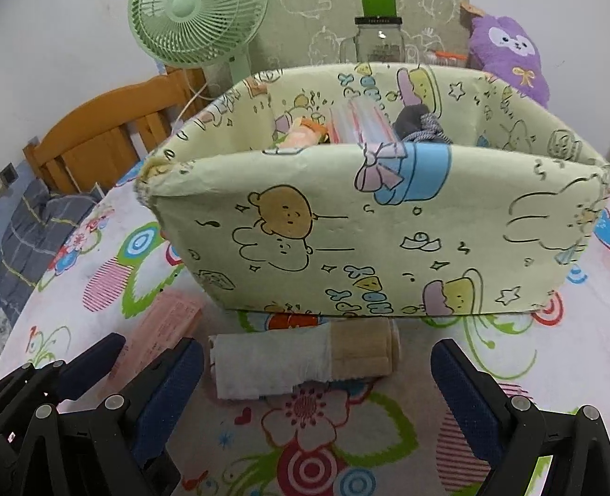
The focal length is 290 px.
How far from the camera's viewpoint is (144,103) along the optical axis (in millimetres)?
562

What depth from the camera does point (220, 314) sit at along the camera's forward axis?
0.165 meters

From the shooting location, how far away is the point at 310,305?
0.456 feet

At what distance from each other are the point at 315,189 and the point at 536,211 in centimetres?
7.9

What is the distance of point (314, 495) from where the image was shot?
0.089m

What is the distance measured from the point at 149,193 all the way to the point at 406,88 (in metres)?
0.187

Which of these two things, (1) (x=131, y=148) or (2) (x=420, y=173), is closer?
(2) (x=420, y=173)

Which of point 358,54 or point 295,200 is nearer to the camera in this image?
point 295,200

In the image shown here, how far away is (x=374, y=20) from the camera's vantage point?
304 mm

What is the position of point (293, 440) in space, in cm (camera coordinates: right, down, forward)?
(-0.6, 8.6, 10.9)

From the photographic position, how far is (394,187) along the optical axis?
0.082 metres

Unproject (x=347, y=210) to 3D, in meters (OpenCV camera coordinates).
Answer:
(0.013, -0.012, 0.090)

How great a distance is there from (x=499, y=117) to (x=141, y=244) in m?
0.305

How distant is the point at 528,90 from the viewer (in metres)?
0.294

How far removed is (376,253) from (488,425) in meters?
0.071

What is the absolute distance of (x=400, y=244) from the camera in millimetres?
100

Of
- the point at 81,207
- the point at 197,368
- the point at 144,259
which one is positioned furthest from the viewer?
the point at 81,207

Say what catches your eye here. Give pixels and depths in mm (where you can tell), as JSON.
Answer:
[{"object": "flower-printed cloth", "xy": [310, 450], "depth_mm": 104}, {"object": "purple plush toy", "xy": [511, 58], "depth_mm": 289}, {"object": "green desk fan", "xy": [198, 2]}]
